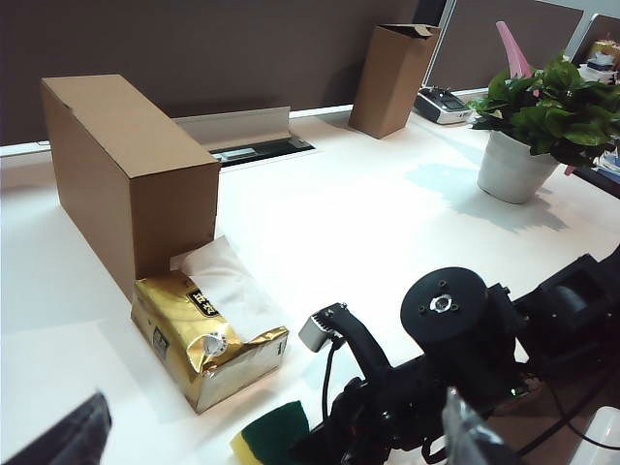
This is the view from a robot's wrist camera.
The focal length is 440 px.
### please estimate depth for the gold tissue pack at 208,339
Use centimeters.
40.0 cm

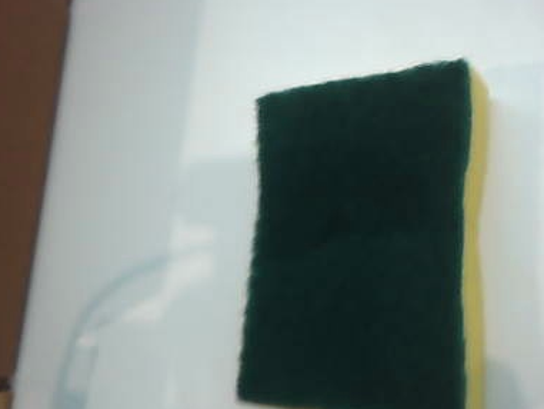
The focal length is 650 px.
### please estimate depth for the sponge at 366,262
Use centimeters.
19.3 cm

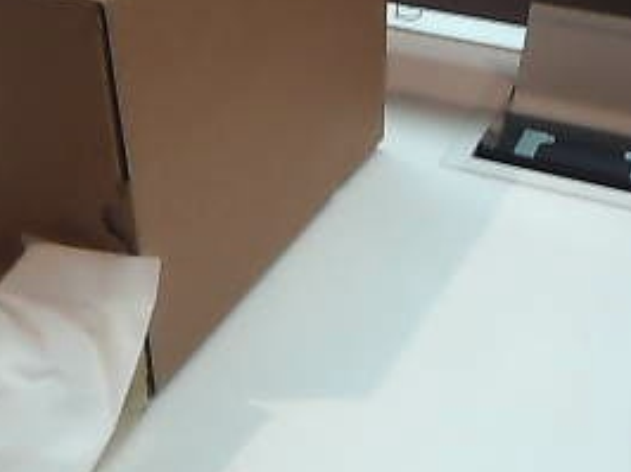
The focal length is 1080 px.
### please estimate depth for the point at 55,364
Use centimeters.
36.4 cm

